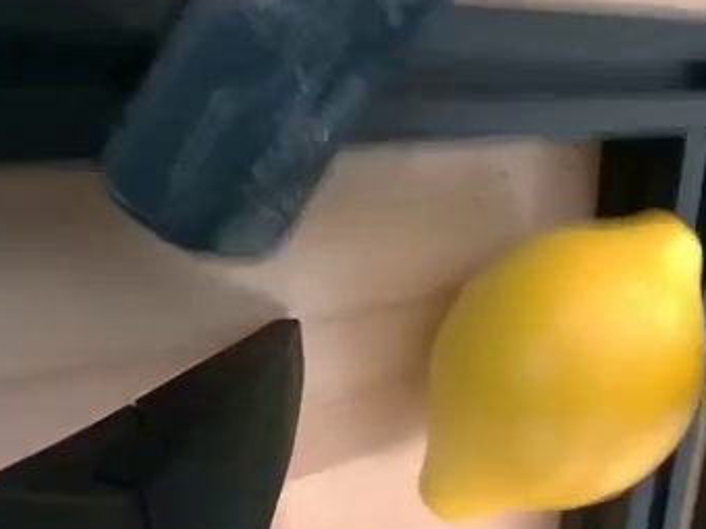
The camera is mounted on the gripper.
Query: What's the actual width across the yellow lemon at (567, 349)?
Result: It measures about 0.048 metres.
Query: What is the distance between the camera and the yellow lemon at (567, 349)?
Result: It's about 0.109 metres away.
